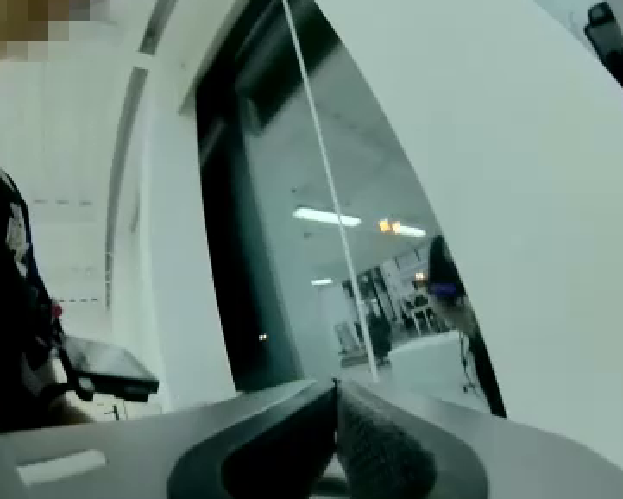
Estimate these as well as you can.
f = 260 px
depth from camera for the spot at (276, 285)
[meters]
About 0.985 m.
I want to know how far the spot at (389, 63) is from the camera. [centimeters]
It's roughly 13.1 cm from the lens.
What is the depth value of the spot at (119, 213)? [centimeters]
The camera is 195.1 cm from the spot at (119, 213).
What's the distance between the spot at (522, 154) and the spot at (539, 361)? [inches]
The distance is about 3.3 in.
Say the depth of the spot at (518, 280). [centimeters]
I'd say 8.5 cm.
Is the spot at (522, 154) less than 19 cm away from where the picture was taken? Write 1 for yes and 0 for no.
1
